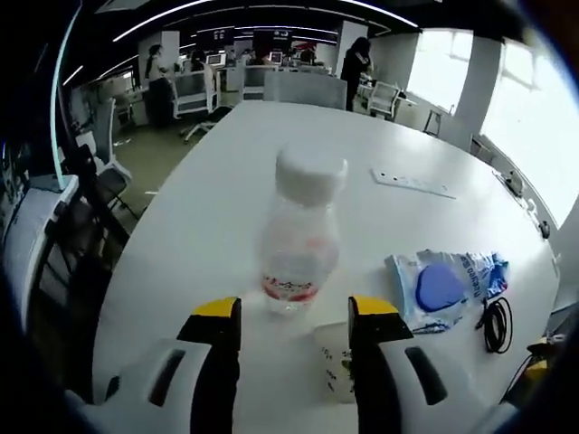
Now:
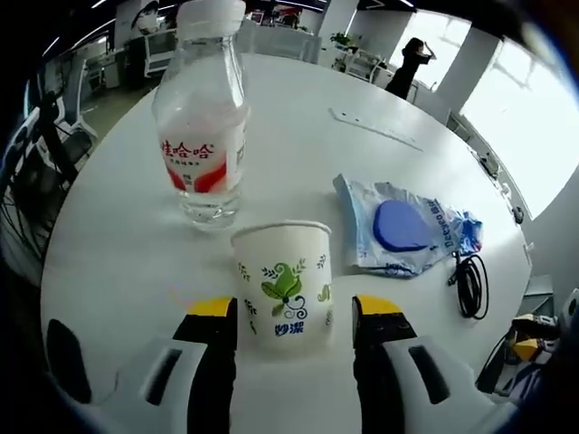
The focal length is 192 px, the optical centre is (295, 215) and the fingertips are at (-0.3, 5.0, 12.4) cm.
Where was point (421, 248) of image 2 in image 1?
[454, 303]
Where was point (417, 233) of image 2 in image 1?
[451, 291]
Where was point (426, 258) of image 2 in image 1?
[458, 311]
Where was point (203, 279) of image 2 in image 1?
[280, 354]
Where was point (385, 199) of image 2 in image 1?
[425, 265]
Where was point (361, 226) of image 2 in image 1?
[407, 296]
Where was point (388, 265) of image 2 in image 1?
[427, 325]
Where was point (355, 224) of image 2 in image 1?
[402, 296]
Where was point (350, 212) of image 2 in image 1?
[399, 286]
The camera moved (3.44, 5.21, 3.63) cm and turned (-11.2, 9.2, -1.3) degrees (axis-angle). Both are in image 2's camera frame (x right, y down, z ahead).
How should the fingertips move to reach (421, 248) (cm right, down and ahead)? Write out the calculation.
Match in image 1: (454, 303)
Lens distortion: too large to triangulate
Depth by eye ≈ 21.3 cm
Right of the camera ≈ 16.8 cm
Down from the camera ≈ 4.3 cm
Offset = (right, down, depth) − fingertips = (16.8, 4.3, 21.3) − (-0.3, 5.0, 12.4) = (17.1, -0.7, 8.9) cm
Between the fingers? no
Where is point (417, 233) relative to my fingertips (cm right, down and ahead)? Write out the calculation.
Match in image 1: (451, 291)
Lens distortion: too large to triangulate
Depth by eye ≈ 21.9 cm
Right of the camera ≈ 16.4 cm
Down from the camera ≈ 2.4 cm
Offset = (right, down, depth) − fingertips = (16.4, 2.4, 21.9) − (-0.3, 5.0, 12.4) = (16.7, -2.6, 9.5) cm
Between the fingers? no
